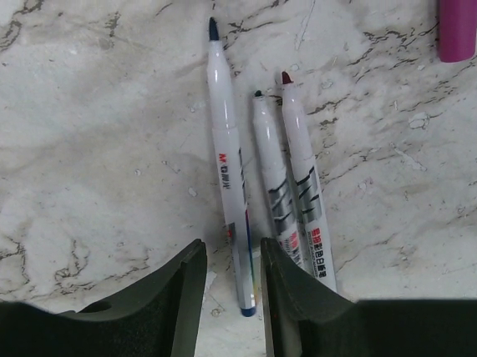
Prompt: What's the depth of the purple cap in this frame? Give it in cm. Tell me briefly.
Response: 11.0cm, roughly.

Prompt: What's the depth of the blue-tipped pen in this frame? Give it in cm. Tell me briefly.
Response: 13.0cm, roughly.

Prompt: am I lined up on the purple cap to within 4.7cm
Reply YES or NO.
Response: NO

Prompt: Is the pointing axis of your fingers within 2cm of the blue-tipped pen? Reply YES or NO.
Response: NO

